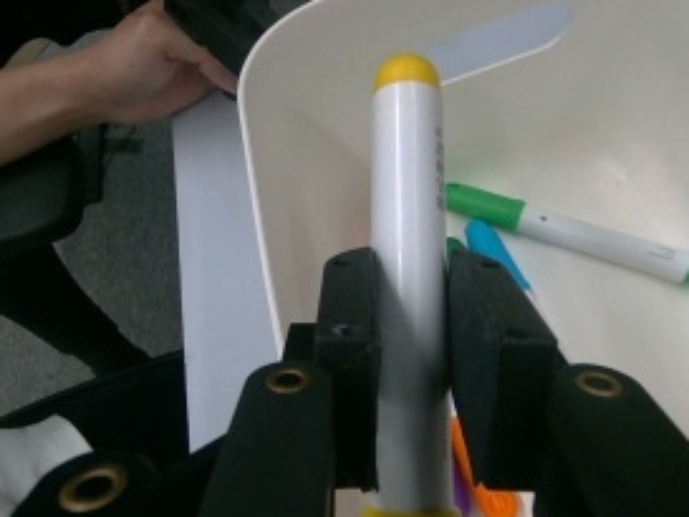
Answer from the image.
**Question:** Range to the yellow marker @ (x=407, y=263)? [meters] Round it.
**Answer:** 0.10 m.

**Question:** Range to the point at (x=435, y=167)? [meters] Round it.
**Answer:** 0.11 m.

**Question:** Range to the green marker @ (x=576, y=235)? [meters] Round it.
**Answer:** 0.27 m.

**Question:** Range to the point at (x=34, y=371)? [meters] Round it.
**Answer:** 1.13 m.

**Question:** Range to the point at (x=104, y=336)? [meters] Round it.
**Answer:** 0.55 m.

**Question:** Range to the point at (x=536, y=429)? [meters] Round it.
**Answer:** 0.07 m.

